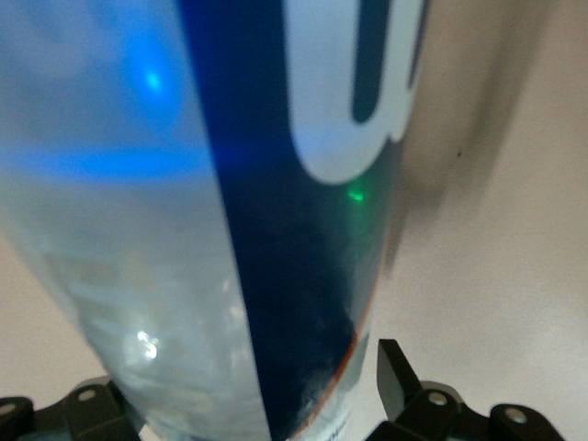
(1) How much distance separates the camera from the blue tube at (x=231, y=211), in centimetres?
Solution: 11.1 cm
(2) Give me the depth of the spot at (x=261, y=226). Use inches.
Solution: 4.5 in
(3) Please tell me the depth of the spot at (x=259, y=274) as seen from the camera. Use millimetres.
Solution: 122 mm
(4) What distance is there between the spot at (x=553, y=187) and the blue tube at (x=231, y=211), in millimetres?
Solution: 122 mm
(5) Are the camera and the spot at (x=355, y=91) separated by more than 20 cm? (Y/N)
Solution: N
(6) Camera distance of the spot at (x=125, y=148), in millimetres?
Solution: 103 mm
